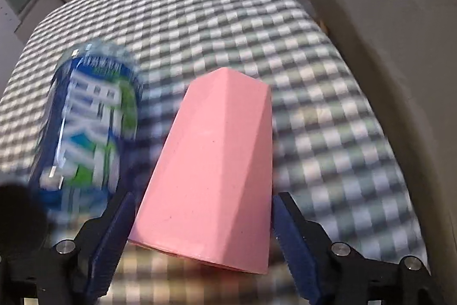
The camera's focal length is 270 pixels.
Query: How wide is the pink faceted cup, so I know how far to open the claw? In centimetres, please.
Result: 5.2 cm
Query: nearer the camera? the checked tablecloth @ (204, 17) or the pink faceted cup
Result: The pink faceted cup
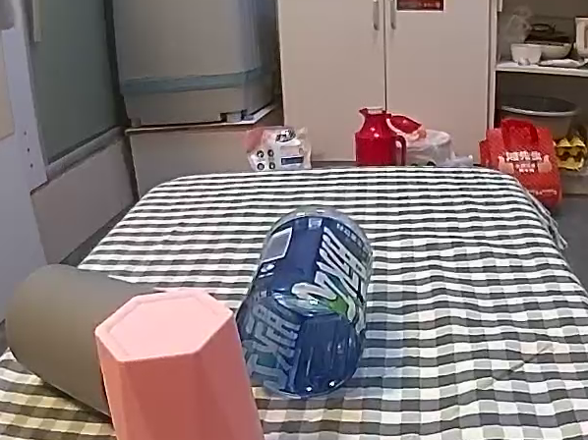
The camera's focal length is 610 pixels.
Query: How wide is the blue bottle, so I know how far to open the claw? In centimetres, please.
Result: 6.1 cm
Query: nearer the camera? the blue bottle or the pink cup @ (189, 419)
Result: The pink cup
